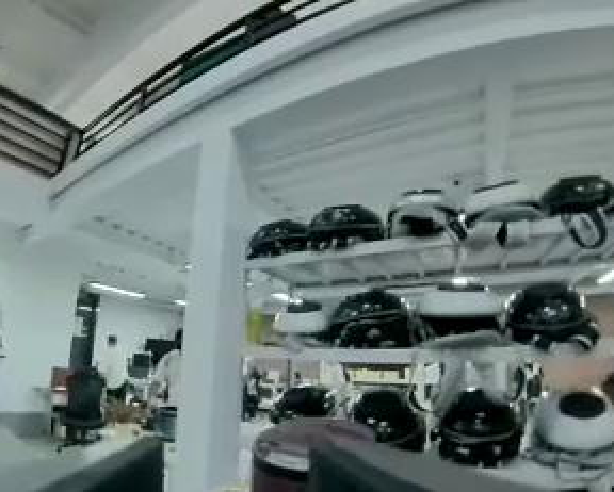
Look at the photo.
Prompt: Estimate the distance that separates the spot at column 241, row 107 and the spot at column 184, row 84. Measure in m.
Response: 1.18

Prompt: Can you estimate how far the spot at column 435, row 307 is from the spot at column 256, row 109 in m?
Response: 1.32

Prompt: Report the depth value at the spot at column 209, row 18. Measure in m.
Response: 3.39

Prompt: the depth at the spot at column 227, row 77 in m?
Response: 1.76

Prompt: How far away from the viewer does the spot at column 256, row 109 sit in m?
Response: 1.69

